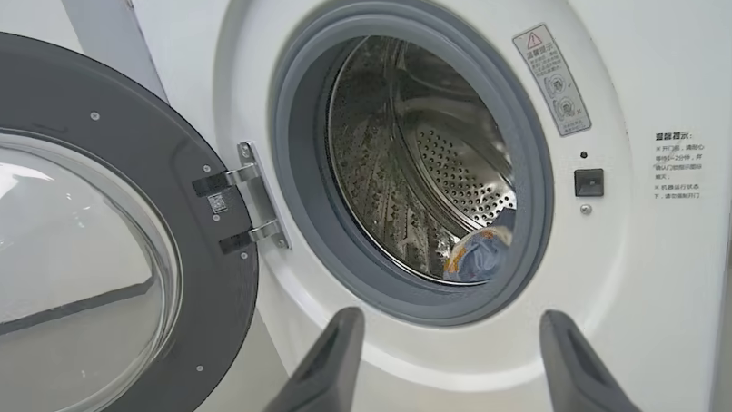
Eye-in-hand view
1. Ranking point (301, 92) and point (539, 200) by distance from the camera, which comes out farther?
Point (301, 92).
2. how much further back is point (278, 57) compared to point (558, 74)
0.162 metres.
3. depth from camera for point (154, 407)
0.530 metres.
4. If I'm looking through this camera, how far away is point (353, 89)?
0.605 metres.
